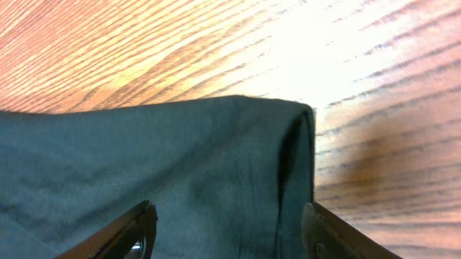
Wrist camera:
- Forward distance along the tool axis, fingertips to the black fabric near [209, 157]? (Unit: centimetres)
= 5.2
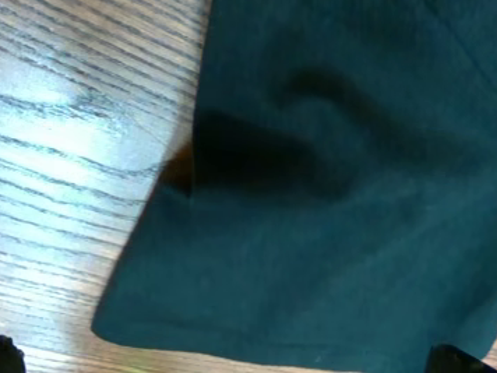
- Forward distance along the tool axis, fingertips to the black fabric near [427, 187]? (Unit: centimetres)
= 6.2
